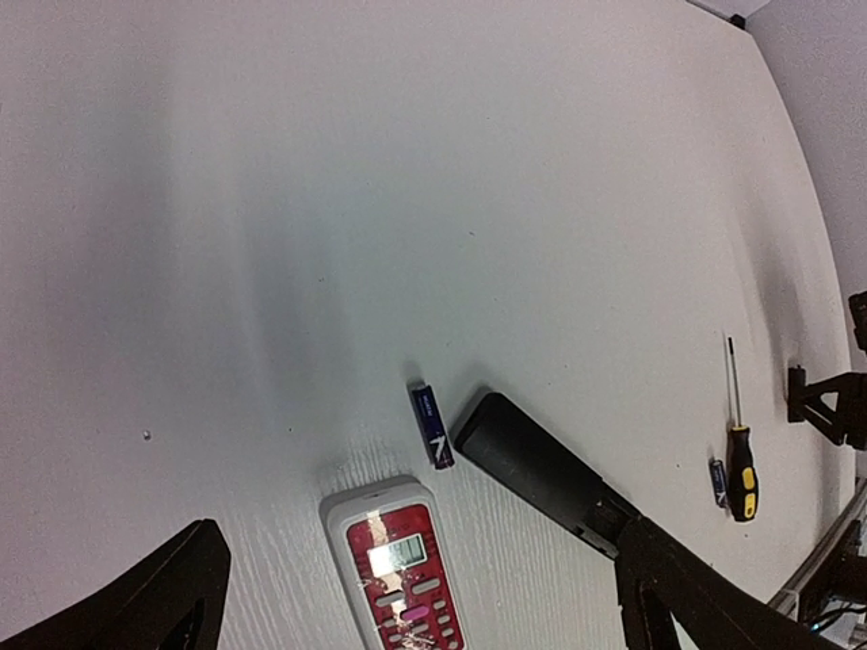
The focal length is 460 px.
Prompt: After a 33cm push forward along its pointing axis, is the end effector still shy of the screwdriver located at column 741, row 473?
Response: No

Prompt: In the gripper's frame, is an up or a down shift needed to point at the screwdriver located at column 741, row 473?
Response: Move the gripper down.

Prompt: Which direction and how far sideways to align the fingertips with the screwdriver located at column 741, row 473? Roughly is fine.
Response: 26cm to the right or so.

